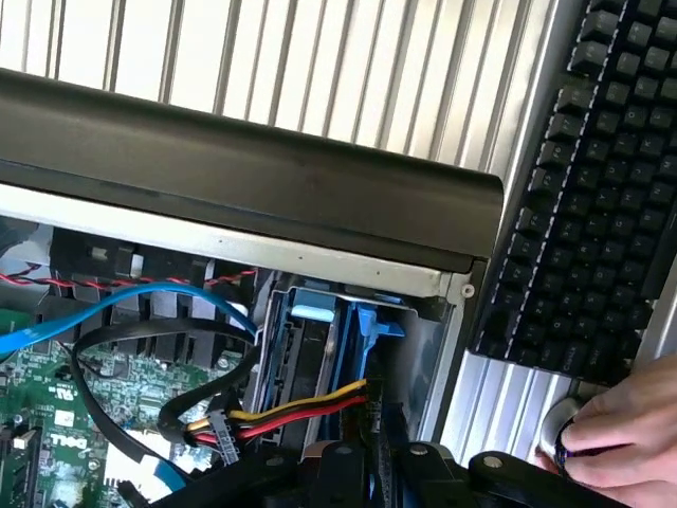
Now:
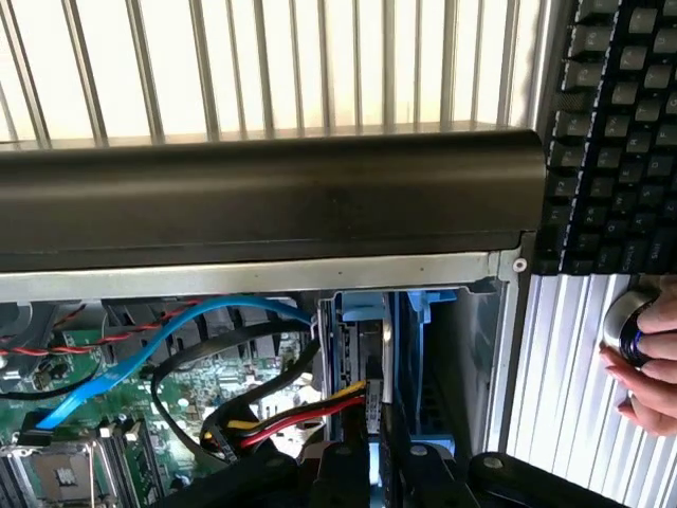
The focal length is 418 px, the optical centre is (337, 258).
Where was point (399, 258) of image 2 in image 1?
[359, 257]
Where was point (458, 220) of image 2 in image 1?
[419, 233]
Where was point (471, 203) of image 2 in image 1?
[433, 220]
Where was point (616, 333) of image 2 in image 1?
[551, 440]
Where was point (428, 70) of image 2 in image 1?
[417, 147]
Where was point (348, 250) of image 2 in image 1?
[314, 237]
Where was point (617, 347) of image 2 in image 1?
[551, 454]
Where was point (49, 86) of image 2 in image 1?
[72, 71]
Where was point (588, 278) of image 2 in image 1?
[532, 375]
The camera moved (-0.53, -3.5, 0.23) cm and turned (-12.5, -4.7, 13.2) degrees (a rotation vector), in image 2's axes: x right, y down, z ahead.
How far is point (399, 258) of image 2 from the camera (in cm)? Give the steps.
Match in image 1: (359, 257)
Lens distortion: small
With the camera's turn undone = (359, 257) rotated by (12.5, 4.7, -13.2) degrees = (383, 155)
Disparity in y = 155 - 258 = -103 px
Pixels from centre = 155 - 258 = -103 px
Depth = (focal length * move down - pixels from centre * move ahead) / disparity = (418 * (-3.5) - (-103) * 0.23) / (-103) = (-1463 - (-23.69)) / (-103) = -1439.31 / (-103) = 14.0 cm
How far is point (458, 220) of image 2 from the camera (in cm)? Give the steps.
Match in image 1: (419, 233)
Lens distortion: small
With the camera's turn undone = (419, 233) rotated by (12.5, 4.7, -13.2) degrees = (440, 114)
Disparity in y = 114 - 220 = -106 px
Pixels from centre = 114 - 258 = -144 px
Depth = (focal length * move down - pixels from centre * move ahead) / disparity = (418 * (-3.5) - (-144) * 0.23) / (-106) = (-1463 - (-33.12)) / (-106) = -1429.88 / (-106) = 13.5 cm
